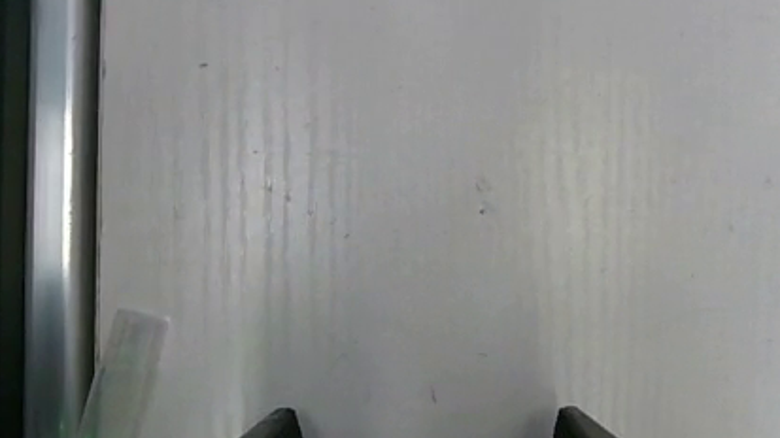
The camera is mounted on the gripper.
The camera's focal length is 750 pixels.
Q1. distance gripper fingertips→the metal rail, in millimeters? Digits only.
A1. 81

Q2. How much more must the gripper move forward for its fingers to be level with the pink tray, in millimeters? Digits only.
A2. not in the image

